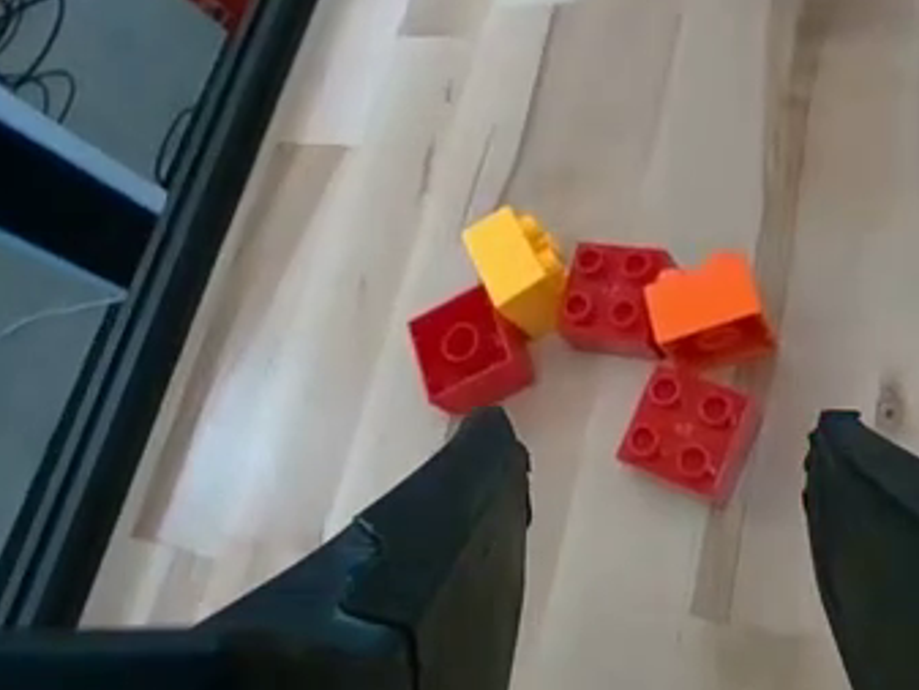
The Euclidean distance from the gripper fingertips to the yellow cube is 185 mm.
In the photo, the orange brick is found to the right of the gripper.
Along where the gripper points, the separation between its tips and the orange brick is 144 mm.
